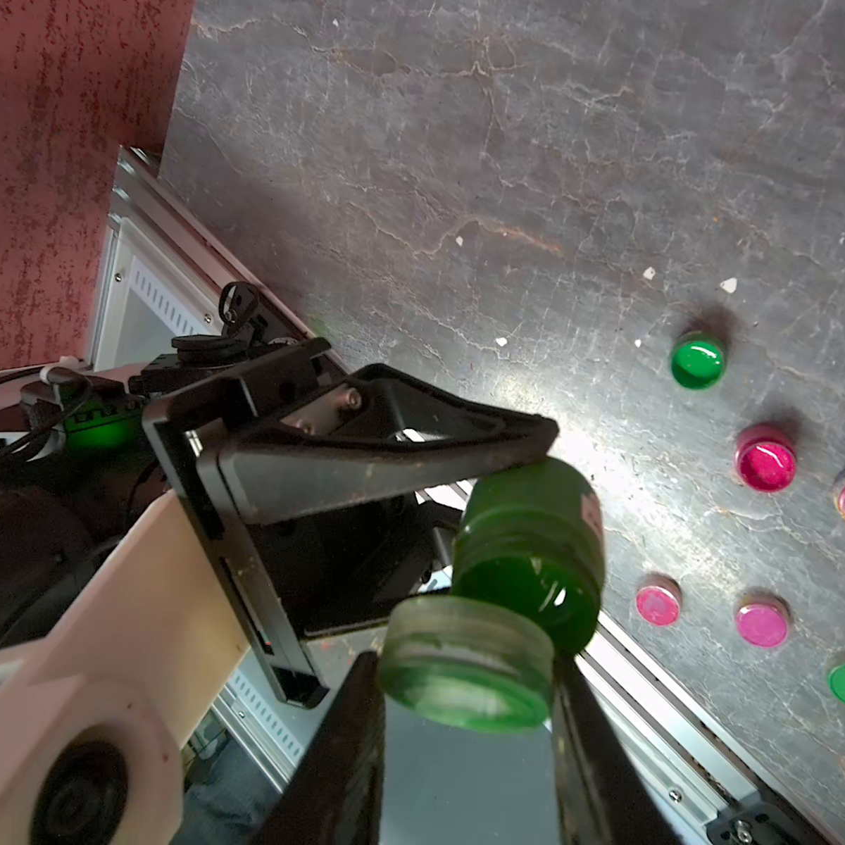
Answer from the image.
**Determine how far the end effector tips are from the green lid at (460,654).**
19 mm

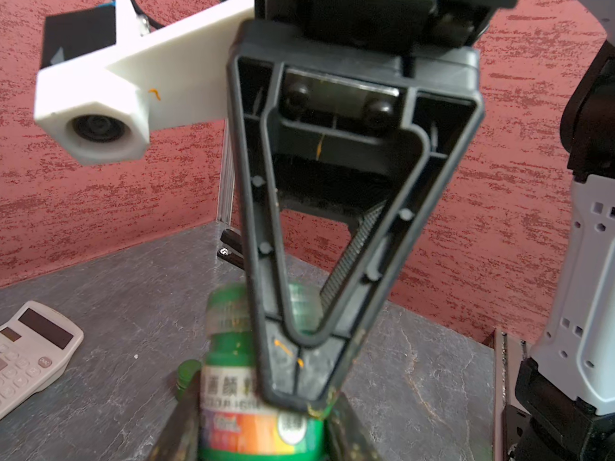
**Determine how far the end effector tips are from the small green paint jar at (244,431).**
29 mm

